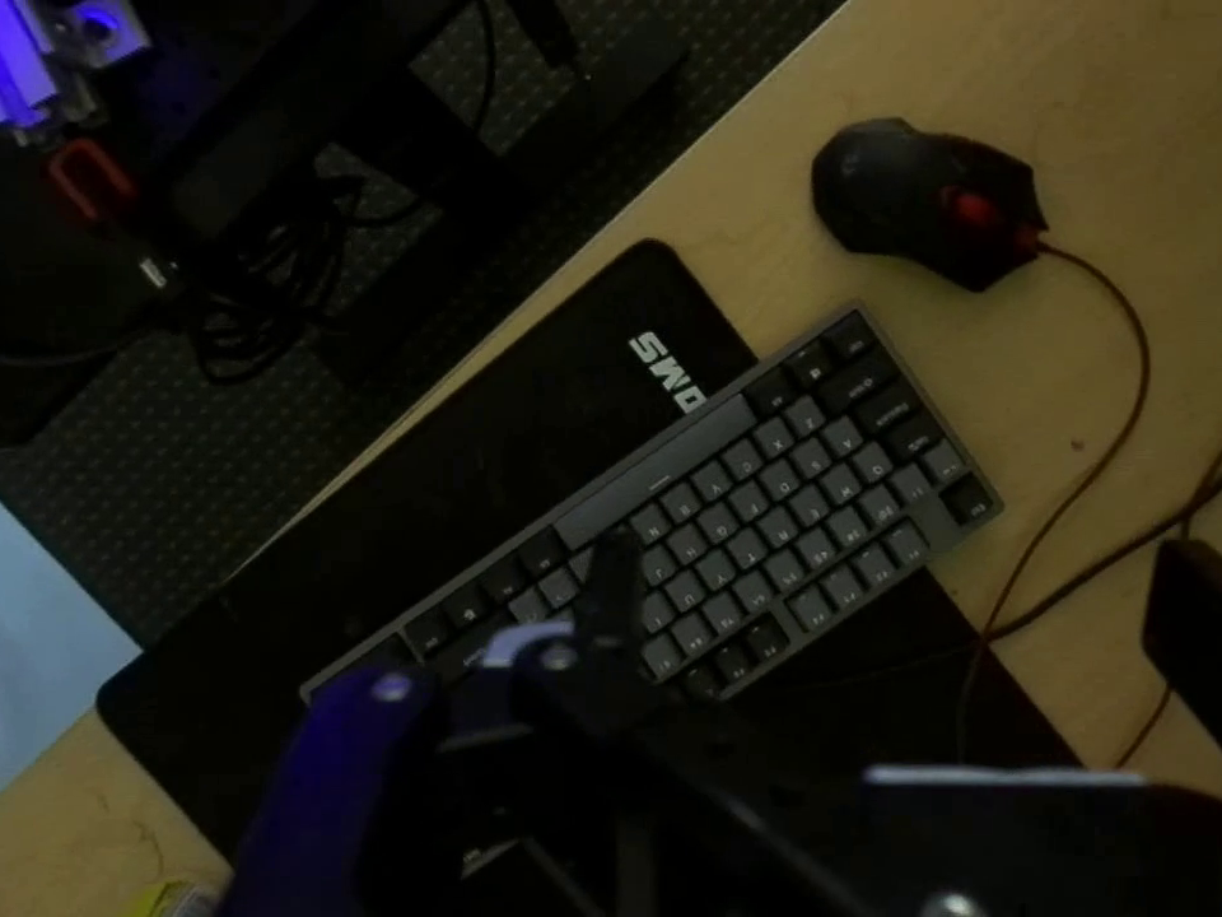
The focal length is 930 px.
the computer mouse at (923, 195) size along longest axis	12 centimeters.
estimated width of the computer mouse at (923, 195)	6 centimeters.
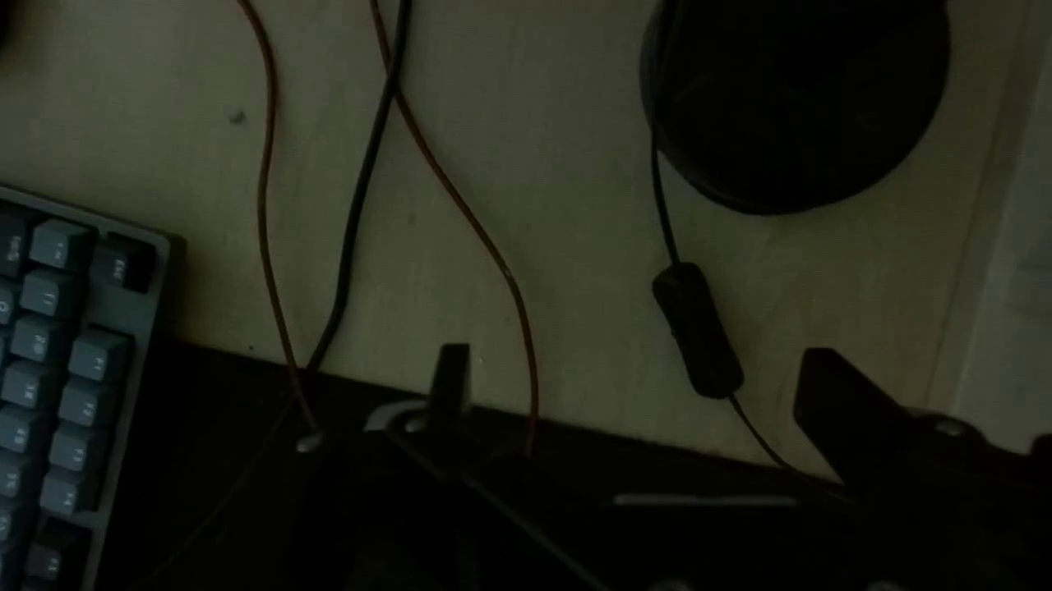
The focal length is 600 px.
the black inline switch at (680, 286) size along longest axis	6 centimeters.
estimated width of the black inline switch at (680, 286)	2 centimeters.
